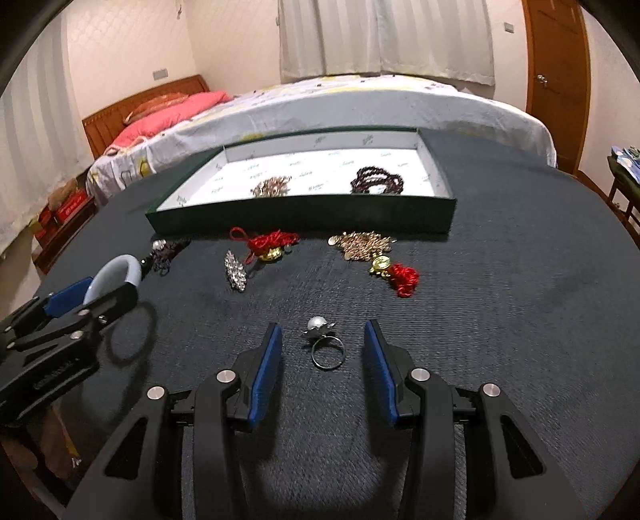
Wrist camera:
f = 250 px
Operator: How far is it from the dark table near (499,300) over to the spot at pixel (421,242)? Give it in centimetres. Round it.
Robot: ~8 centimetres
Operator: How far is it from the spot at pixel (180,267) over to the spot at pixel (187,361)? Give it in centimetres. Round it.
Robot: ~11 centimetres
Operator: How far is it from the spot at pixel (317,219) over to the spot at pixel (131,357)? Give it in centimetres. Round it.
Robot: ~20 centimetres
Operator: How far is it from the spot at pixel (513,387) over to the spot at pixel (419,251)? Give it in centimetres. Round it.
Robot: ~12 centimetres
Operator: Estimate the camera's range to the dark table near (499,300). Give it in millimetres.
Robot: 135 millimetres, roughly.
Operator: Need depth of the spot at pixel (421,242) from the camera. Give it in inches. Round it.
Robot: 7 inches from the camera.
